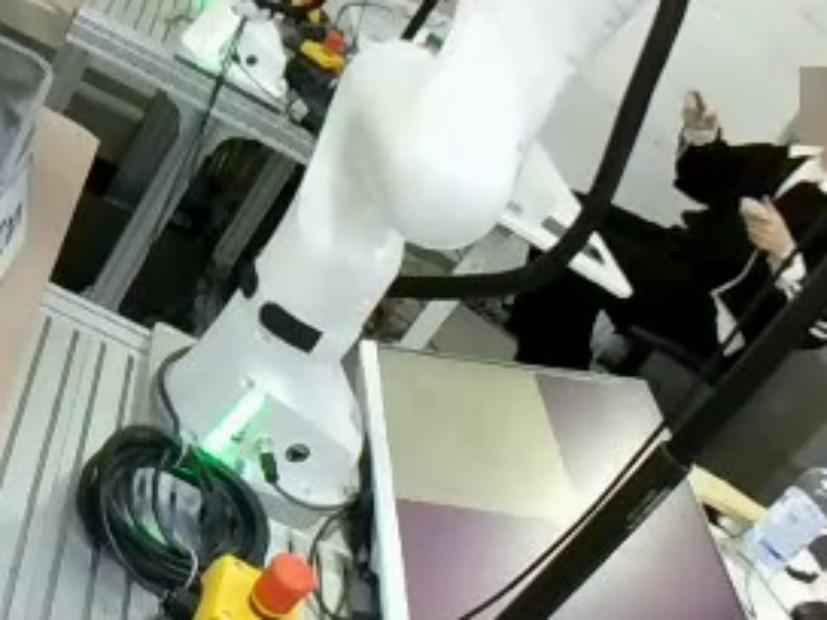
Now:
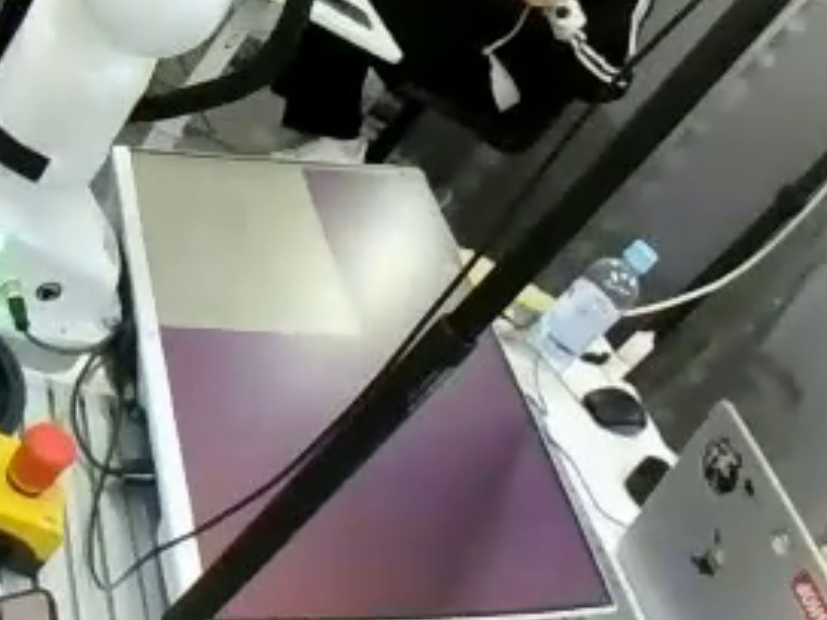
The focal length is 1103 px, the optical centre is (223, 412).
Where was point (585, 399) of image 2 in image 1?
[793, 611]
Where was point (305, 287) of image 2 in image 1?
[531, 475]
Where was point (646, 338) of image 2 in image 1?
out of view
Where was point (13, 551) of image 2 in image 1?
out of view
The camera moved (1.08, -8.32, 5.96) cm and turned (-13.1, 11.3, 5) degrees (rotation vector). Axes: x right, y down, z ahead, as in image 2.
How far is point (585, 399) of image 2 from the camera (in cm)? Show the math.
Match in image 1: (793, 611)
Lens distortion: too large to triangulate
Depth ~ 123.2 cm
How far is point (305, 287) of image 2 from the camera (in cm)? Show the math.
Match in image 1: (531, 475)
Lens distortion: too large to triangulate
Depth ~ 103.8 cm
